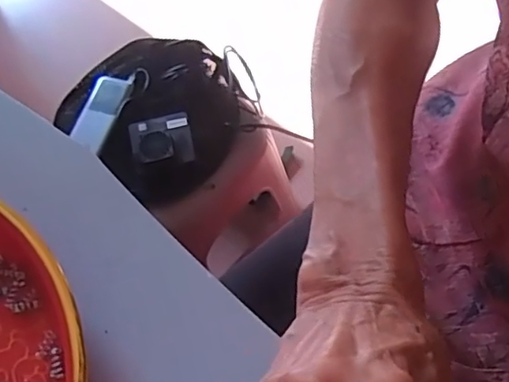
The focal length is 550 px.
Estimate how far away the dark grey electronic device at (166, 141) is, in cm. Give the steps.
Edges: (129, 138), (192, 138)
Real size ≈ 8.0 cm
Apparent size = 192 − 129 = 63 px
Depth = focal length × real size ÷ apparent size = 550 × 8.0 ÷ 63 = 69.8 cm
